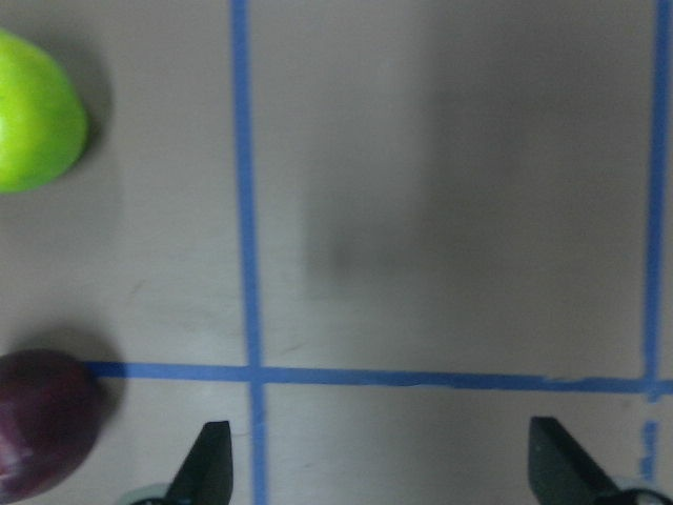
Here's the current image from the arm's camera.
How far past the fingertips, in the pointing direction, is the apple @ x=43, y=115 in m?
0.100 metres
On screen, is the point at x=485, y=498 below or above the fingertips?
below
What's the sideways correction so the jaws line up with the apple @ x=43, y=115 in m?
left: 0.164 metres
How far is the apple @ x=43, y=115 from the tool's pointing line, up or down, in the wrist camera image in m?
up: 0.118 metres
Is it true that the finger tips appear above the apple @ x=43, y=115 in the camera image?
no
